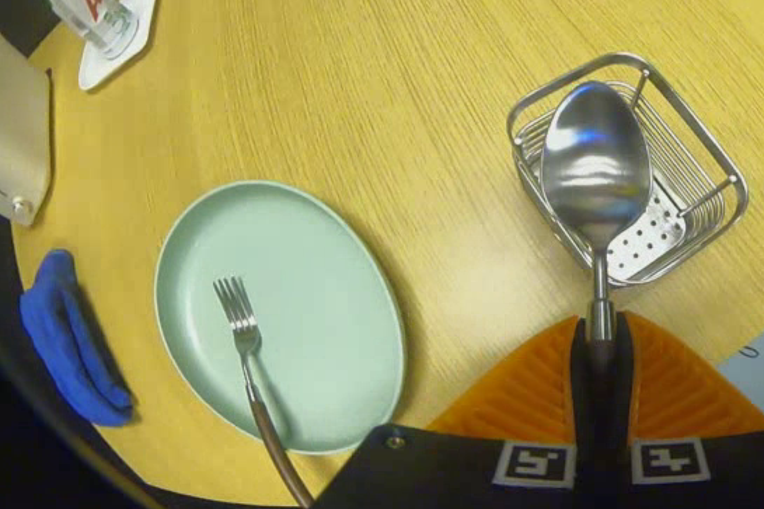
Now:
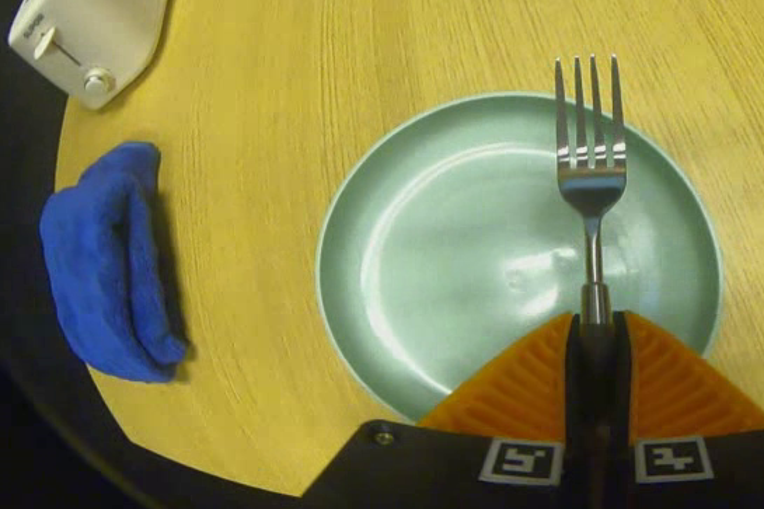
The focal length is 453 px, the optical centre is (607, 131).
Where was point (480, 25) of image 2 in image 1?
[236, 119]
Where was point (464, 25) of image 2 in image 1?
[226, 121]
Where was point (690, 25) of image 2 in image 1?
[391, 82]
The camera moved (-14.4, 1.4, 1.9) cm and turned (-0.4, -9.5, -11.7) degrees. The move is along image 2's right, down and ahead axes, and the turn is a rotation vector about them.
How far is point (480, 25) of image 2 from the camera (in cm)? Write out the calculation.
Match in image 1: (236, 119)
Lens distortion: too large to triangulate
Depth by eye ≈ 27.6 cm
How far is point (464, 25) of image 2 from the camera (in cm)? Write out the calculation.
Match in image 1: (226, 121)
Lens distortion: too large to triangulate
Depth by eye ≈ 27.5 cm
